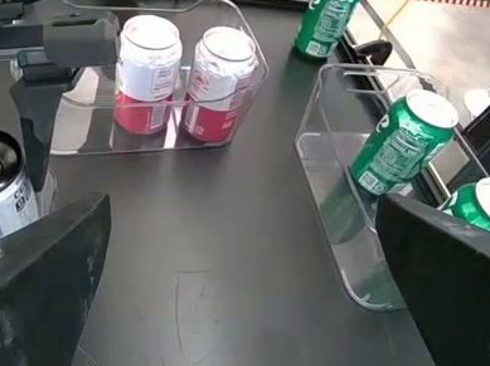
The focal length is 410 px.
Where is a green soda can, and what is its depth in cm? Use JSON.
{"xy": [334, 0], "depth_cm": 57.8}
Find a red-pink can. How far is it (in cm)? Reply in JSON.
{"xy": [226, 62], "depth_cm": 40.4}
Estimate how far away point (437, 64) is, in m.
2.320
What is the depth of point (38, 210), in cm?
27.1
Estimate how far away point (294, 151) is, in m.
0.514
